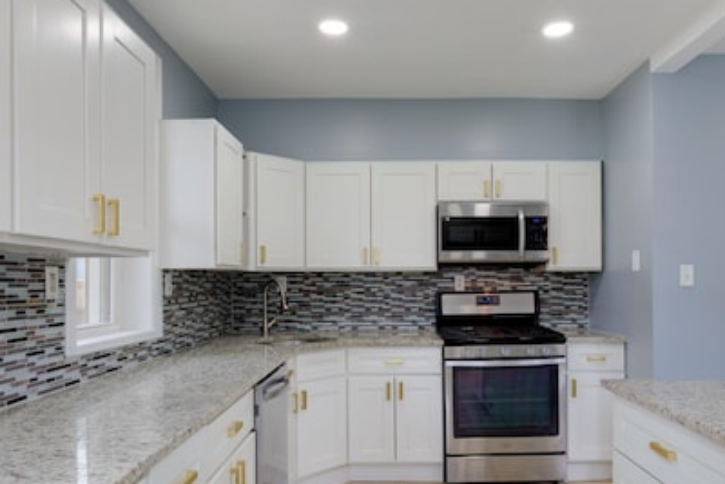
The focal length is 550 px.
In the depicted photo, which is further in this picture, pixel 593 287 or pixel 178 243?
pixel 593 287

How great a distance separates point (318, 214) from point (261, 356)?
1220mm

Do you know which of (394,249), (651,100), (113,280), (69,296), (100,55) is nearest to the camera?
(100,55)

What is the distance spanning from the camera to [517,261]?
353 centimetres

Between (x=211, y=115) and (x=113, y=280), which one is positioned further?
(x=211, y=115)

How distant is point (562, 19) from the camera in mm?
2690

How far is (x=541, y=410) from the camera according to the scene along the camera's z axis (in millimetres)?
3223

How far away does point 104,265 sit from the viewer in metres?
2.60

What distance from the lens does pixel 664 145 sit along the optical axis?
9.91 ft

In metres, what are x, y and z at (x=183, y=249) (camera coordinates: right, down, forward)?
(-0.85, 0.04, 2.69)

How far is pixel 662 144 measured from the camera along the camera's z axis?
3.02 metres

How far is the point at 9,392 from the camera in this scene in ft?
5.52

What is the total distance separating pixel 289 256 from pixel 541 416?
1858mm

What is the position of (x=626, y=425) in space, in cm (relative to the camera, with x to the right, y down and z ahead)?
(90, 63, 179)

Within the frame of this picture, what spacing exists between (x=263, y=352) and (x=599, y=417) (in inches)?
81.8

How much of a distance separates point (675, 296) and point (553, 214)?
0.95 metres

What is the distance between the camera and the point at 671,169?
300 cm

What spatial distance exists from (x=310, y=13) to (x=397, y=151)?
1328 mm

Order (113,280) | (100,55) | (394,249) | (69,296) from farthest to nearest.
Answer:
(394,249) → (113,280) → (69,296) → (100,55)

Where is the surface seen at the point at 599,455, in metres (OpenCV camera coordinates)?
(1.46, 1.32, 3.22)

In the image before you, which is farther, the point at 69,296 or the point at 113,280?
the point at 113,280

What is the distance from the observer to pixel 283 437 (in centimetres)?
254

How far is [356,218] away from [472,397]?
53.9 inches
